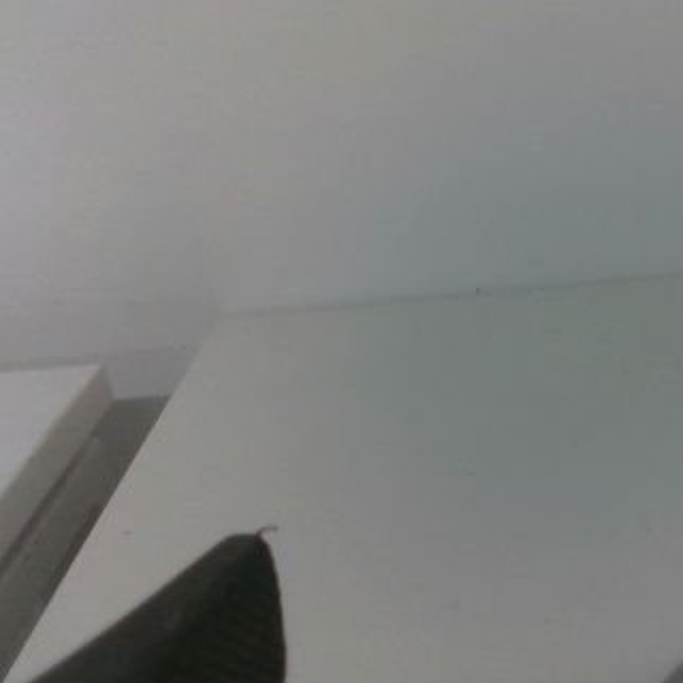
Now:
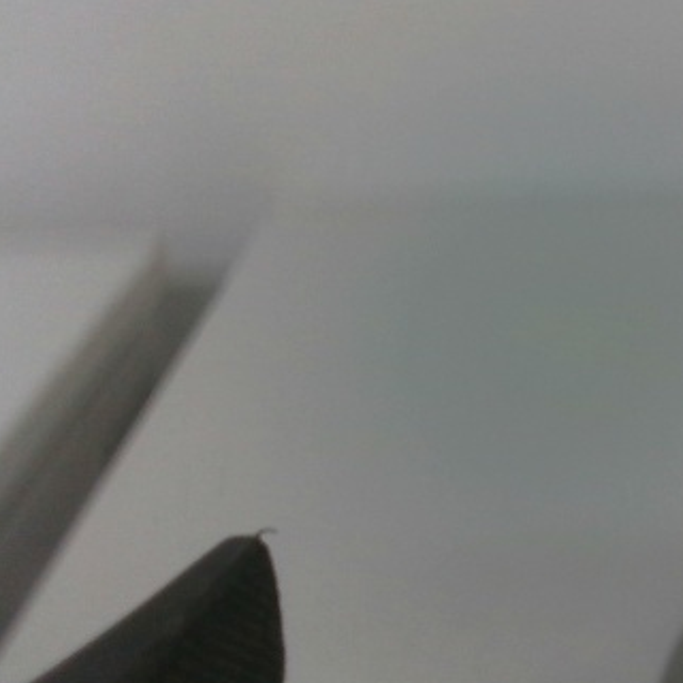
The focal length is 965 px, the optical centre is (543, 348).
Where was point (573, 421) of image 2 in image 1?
[522, 492]
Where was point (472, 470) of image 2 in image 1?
[423, 547]
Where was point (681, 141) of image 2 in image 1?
[617, 217]
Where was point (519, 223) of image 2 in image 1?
[464, 303]
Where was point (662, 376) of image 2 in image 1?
[609, 443]
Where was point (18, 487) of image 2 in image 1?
out of view
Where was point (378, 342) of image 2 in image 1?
[327, 426]
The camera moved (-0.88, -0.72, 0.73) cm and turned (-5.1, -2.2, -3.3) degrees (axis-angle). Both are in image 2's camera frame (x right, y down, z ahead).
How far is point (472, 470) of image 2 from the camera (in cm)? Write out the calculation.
Match in image 1: (423, 547)
Lens distortion: small
With the camera's turn undone = (423, 547) rotated by (5.1, 2.2, 3.3) degrees = (453, 452)
Shift in x = 453 - 472 = -19 px
Pixels from centre = 453 - 543 = -90 px
Depth = (focal length * move right - pixels from centre * move ahead) / shift = (965 * (-0.88) - (-90) * 0.73) / (-19) = (-849.2 - (-65.7)) / (-19) = -783.5 / (-19) = 41.2 cm
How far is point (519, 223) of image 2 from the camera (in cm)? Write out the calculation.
Match in image 1: (464, 303)
Lens distortion: small
With the camera's turn undone = (464, 303) rotated by (5.1, 2.2, 3.3) degrees = (506, 213)
Shift in x = 506 - 519 = -13 px
Pixels from centre = 506 - 543 = -37 px
Depth = (focal length * move right - pixels from centre * move ahead) / shift = (965 * (-0.88) - (-37) * 0.73) / (-13) = (-849.2 - (-27.01)) / (-13) = -822.19 / (-13) = 63.2 cm
